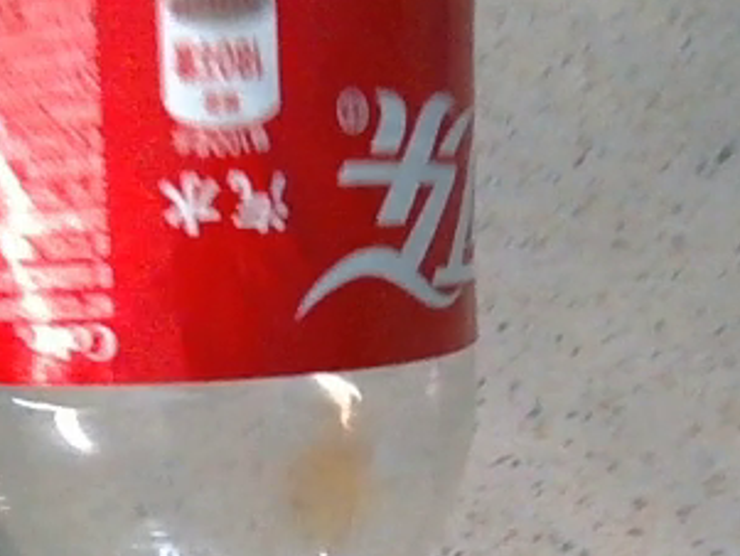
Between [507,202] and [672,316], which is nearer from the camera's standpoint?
[672,316]

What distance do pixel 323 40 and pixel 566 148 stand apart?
0.775 feet

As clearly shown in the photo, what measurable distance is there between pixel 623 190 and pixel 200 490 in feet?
0.767

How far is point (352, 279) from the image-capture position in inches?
3.61

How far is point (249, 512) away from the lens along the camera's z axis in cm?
9.1

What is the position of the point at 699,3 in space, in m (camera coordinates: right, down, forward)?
(0.098, -0.082, 0.315)

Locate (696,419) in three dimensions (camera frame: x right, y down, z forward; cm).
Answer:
(8.5, 3.8, 26.3)

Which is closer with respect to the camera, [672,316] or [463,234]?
[463,234]

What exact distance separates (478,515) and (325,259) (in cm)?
20.4

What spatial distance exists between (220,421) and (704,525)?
196 millimetres

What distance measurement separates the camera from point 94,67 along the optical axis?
3.36 inches

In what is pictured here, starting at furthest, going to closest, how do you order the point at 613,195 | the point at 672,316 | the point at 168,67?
the point at 613,195 > the point at 672,316 > the point at 168,67

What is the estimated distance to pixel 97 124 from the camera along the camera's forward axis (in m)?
0.086

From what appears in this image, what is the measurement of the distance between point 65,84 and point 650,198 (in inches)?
9.29

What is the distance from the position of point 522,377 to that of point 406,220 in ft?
0.662

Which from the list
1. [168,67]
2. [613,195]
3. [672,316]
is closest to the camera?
[168,67]

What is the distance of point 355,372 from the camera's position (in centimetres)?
9.2

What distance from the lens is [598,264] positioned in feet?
0.966

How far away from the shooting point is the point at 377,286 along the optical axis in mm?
93

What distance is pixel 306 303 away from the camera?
89 millimetres

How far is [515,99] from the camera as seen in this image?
1.091ft

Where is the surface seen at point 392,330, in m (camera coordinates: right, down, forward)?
(0.002, 0.005, 0.095)

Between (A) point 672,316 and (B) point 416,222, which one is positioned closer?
(B) point 416,222
